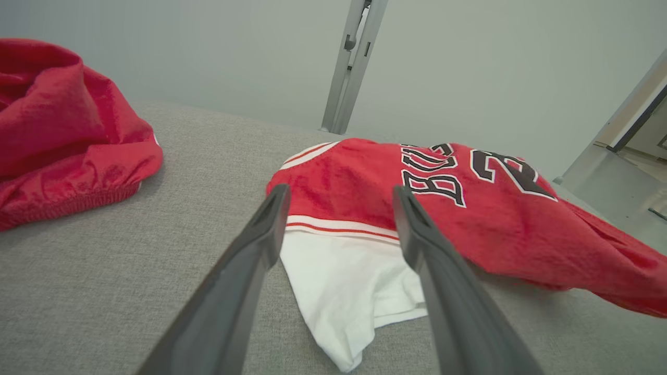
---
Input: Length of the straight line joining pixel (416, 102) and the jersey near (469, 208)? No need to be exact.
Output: 60 cm.
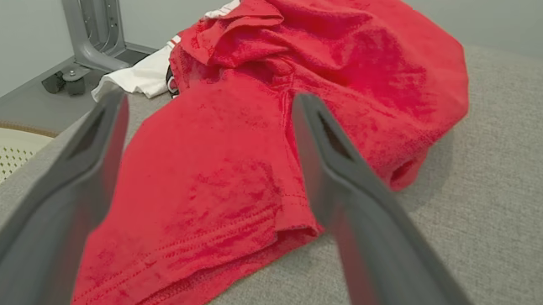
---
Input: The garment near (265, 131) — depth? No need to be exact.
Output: 25 cm.
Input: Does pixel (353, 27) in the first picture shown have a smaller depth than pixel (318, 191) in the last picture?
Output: No.
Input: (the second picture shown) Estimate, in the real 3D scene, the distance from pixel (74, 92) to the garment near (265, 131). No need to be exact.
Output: 89 cm.
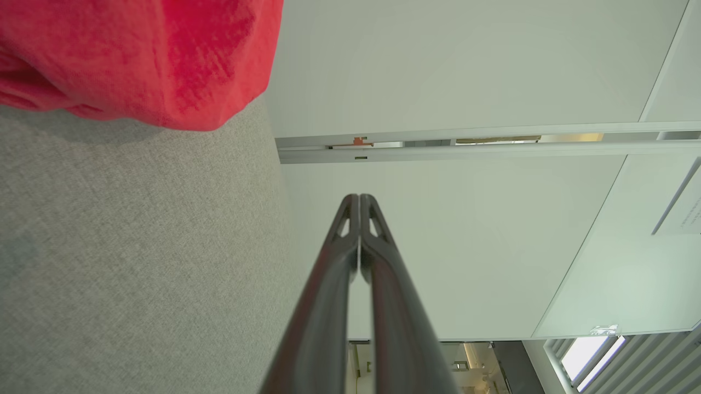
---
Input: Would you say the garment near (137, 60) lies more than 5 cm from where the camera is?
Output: Yes.
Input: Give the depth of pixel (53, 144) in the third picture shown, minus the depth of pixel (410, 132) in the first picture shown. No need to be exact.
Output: -70 cm.
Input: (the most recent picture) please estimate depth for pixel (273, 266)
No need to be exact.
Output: 37 cm.
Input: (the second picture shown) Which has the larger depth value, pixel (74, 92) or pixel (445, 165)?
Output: Pixel (74, 92).
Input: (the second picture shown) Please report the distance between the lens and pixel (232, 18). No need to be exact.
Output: 30 cm.
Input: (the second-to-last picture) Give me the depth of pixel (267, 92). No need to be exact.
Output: 28 cm.
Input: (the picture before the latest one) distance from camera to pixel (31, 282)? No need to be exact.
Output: 6 cm.
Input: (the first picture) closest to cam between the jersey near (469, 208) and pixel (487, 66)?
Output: The jersey near (469, 208).
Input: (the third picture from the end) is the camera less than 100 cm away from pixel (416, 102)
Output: Yes.
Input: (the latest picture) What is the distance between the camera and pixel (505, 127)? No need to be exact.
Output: 70 cm.
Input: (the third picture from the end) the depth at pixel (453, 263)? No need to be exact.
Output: 7 cm.
